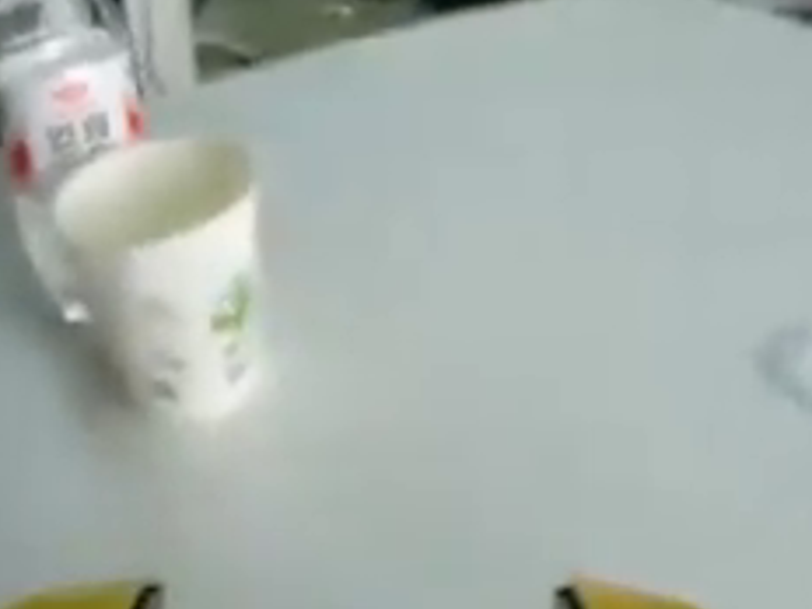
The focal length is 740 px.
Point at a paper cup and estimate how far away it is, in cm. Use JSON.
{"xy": [152, 183], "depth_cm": 25.6}
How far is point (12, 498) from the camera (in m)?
0.226
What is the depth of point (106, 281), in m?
0.216
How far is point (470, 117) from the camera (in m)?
0.471
